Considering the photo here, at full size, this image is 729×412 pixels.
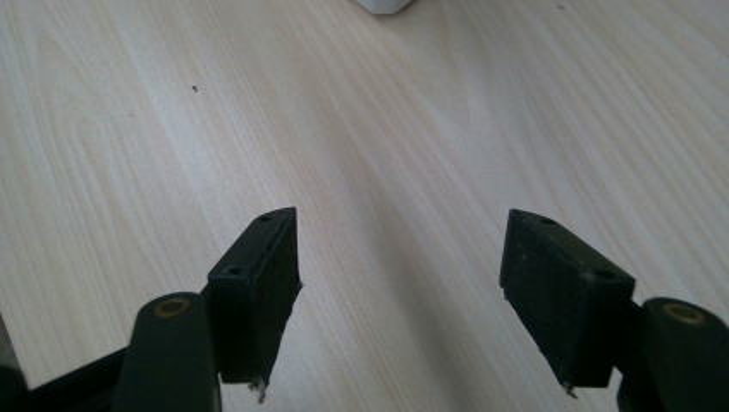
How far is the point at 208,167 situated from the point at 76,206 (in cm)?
6.8

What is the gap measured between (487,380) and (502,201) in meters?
0.081

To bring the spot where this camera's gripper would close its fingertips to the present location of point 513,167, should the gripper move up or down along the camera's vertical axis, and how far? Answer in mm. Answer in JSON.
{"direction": "up", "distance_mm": 25}

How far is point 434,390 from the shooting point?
165 millimetres

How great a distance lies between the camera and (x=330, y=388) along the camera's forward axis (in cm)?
16.7

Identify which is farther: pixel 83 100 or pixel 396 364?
pixel 83 100

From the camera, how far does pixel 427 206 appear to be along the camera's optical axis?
0.577 ft

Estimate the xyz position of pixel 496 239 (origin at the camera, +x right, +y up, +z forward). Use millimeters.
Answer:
(61, -16, 173)

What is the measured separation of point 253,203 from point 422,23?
0.123m

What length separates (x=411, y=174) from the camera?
0.178m

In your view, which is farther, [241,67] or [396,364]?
[241,67]

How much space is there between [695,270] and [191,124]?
0.246m

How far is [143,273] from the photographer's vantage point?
176mm

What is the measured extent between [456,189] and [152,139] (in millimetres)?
151

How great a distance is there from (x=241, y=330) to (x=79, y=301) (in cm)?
15.6

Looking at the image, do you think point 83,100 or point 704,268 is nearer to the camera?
point 704,268

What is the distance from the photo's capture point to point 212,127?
18.4 cm

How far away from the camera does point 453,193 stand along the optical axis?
0.176 m

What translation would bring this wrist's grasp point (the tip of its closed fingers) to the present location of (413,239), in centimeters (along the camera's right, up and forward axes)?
(1.4, -0.9, 6.2)

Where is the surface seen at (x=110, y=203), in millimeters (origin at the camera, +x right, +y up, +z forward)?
(-123, 1, 181)

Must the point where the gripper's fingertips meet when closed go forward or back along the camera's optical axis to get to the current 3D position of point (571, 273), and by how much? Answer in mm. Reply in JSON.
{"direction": "back", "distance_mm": 41}

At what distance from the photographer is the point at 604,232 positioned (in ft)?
0.562

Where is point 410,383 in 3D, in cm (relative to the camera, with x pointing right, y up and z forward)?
(2.1, -7.9, 16.6)

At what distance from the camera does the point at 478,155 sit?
178 mm

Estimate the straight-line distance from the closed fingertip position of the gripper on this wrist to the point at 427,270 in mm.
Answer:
67
